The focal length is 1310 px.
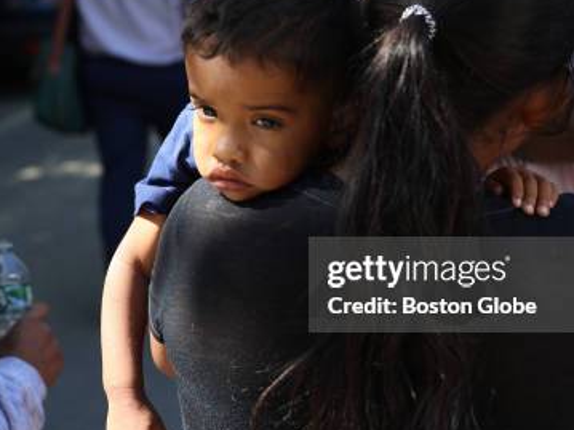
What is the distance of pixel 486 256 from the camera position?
1.46 metres

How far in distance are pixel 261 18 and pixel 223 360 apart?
1.30 feet

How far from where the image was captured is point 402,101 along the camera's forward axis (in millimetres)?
1424

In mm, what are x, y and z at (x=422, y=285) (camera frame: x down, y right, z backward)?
(77, 148, -1447)

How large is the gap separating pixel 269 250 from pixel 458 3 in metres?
0.35

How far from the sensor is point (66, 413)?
15.2ft

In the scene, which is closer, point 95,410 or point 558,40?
point 558,40

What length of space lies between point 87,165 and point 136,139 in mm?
3524

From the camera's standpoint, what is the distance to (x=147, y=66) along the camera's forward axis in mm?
4942

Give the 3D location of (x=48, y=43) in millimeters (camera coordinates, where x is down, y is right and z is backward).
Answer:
(-678, -944, -5148)

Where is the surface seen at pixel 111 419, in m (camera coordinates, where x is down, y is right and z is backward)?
(0.29, -0.25, -1.88)

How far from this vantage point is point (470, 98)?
4.98ft

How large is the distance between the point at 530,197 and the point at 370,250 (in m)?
0.23

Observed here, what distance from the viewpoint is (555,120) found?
1754 millimetres

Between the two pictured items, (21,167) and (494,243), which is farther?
(21,167)

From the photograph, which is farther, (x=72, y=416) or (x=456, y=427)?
(x=72, y=416)

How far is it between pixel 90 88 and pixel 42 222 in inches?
85.7

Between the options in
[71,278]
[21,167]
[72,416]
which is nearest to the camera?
[72,416]

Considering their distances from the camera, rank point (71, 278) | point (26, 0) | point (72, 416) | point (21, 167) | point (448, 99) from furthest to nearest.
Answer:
1. point (26, 0)
2. point (21, 167)
3. point (71, 278)
4. point (72, 416)
5. point (448, 99)

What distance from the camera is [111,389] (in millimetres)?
1882

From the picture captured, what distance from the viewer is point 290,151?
1.54m

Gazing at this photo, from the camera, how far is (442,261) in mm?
1448

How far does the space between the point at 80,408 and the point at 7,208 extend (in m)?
2.93
